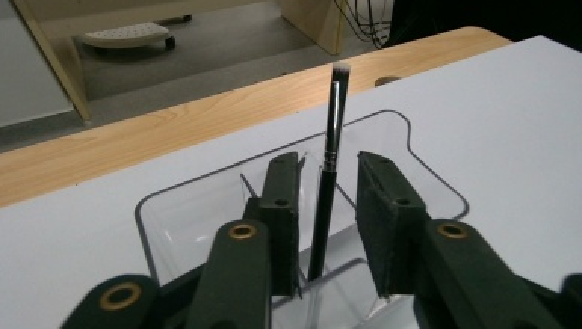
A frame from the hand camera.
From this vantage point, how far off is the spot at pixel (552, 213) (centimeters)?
The spot at pixel (552, 213) sits about 24.6 centimetres away.
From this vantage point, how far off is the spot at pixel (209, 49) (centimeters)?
The spot at pixel (209, 49) sits about 170.9 centimetres away.
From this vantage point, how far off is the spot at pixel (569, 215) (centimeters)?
The spot at pixel (569, 215) sits about 24.5 centimetres away.
